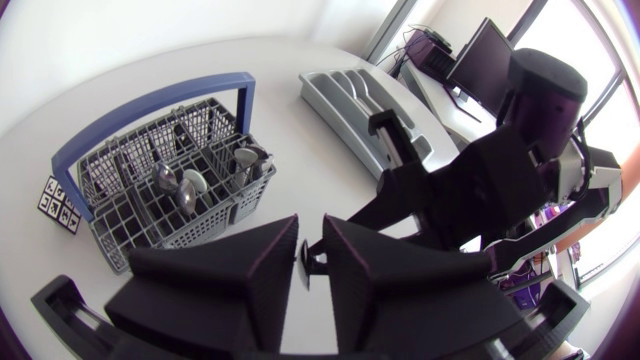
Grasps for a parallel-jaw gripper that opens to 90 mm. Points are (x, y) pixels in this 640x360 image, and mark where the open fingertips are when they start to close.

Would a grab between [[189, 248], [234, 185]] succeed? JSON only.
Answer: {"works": false, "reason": "misses"}

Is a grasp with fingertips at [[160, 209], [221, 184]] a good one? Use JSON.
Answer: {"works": true}

